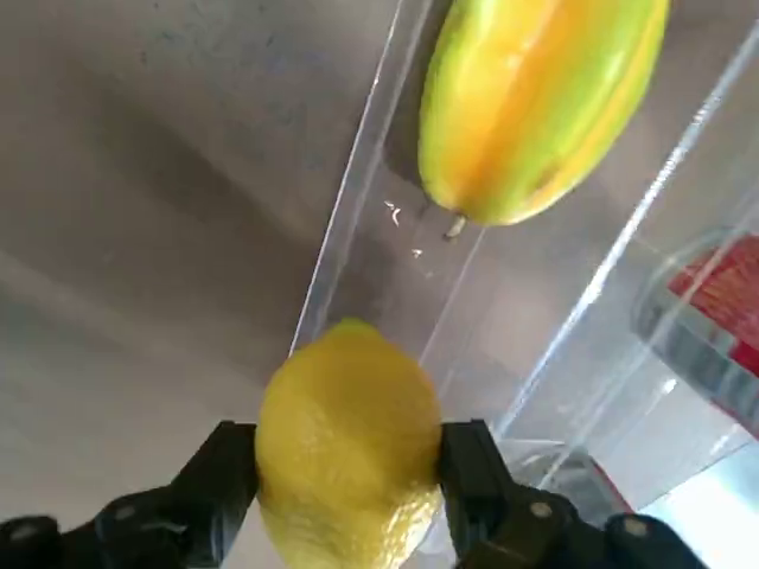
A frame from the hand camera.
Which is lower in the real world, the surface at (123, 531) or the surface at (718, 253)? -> The surface at (718, 253)
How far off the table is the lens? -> ~184 millimetres
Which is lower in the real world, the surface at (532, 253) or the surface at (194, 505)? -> The surface at (532, 253)
